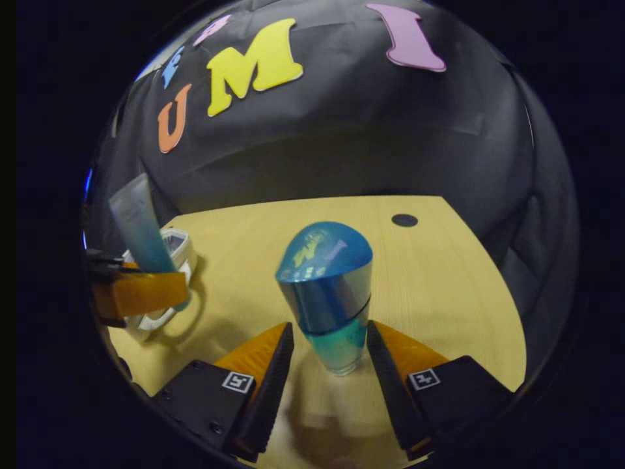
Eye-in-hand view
### How far is the point at (234, 361) from where the picture was taken in inches?
4 in

### depth of the point at (309, 333)
Measure in inches.
4 in

### How far apart are the point at (192, 312) and the point at (416, 187) in real space, point to point in inches?
27 in

### depth from camera for the point at (266, 323)
Measure in inches.
10 in

### What depth does the camera see the point at (416, 187) at in inches?
23 in

### How far from the point at (197, 294) is the point at (309, 333) in inches?
12 in

